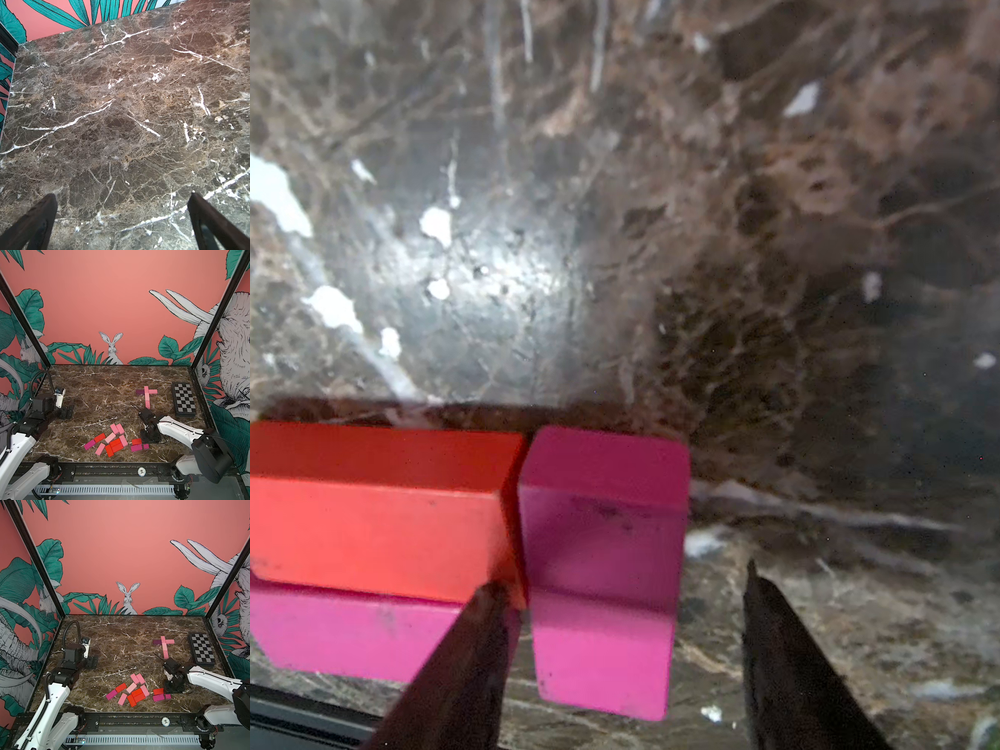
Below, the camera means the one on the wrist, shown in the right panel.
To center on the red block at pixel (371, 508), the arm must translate left.
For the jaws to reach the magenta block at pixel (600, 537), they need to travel 0.2 inches left, 0.8 inches up and 0.1 inches back.
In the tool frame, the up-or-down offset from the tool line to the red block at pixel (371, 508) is 0.8 inches up.
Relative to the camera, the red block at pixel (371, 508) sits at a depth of 3.5 inches.
